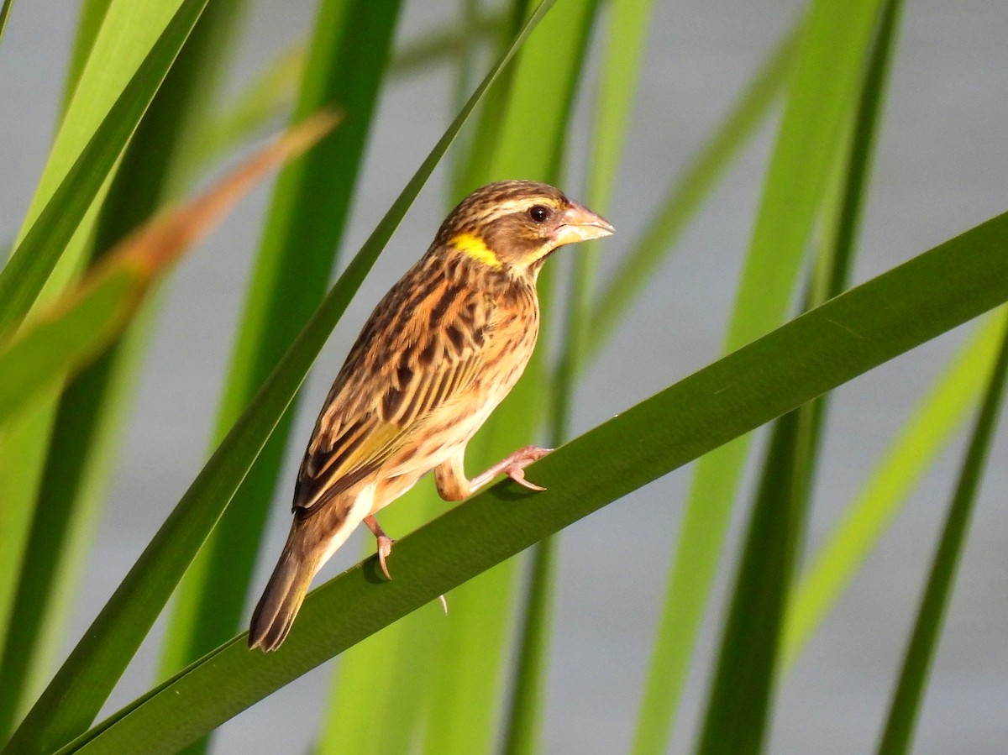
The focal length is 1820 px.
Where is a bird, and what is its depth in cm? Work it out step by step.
Location: (425, 382)
Opposite edges: (252, 648), (550, 189)
Span in pixels = sqrt((550 - 252)**2 + (648 - 189)**2) = 547 px
Real span ~ 13.0 cm
Distance = focal length * real span / span in pixels = 1820 * 13.0 / 547 = 43.3 cm
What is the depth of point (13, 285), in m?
0.290
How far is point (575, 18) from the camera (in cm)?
36.2
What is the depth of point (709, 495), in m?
0.390
